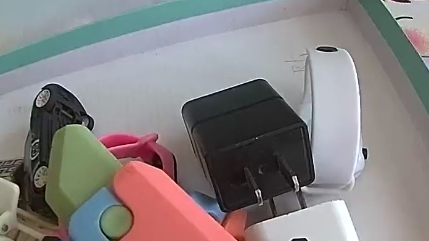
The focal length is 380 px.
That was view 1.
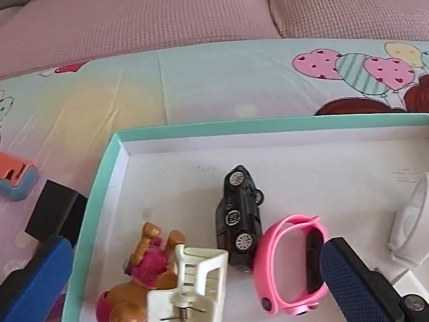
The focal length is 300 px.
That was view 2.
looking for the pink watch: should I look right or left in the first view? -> left
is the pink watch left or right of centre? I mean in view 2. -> right
